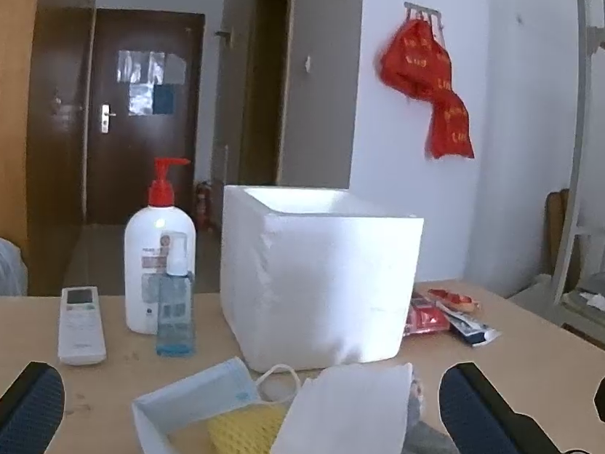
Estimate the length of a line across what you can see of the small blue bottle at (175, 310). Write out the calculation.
True size ≈ 13.1 cm
Opposite edges: (175, 232), (175, 356)
Size in the image = 356 - 232 = 124 px
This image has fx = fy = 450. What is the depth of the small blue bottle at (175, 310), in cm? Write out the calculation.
Depth = focal length * true size / size in the image = 450 * 13.1 / 124 = 47.5 cm
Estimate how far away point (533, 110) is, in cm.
198.7
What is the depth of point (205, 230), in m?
4.088
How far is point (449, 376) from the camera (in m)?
0.101
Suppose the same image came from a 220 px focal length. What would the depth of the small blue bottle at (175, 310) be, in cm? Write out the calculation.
Depth = focal length * true size / size in the image = 220 * 13.1 / 124 = 23.2 cm
